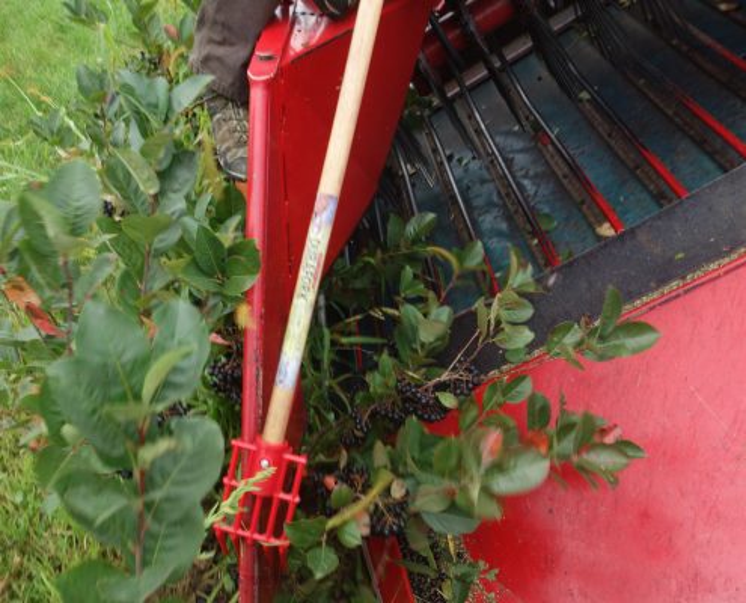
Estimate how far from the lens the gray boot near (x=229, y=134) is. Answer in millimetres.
2138 mm
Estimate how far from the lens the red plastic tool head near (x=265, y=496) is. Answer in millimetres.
1340 mm
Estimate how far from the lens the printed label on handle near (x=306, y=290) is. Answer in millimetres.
1337 mm
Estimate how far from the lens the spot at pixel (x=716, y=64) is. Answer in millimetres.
2276 mm
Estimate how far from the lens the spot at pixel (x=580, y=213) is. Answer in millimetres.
2115 mm
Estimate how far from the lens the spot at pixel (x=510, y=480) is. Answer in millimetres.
1153 mm
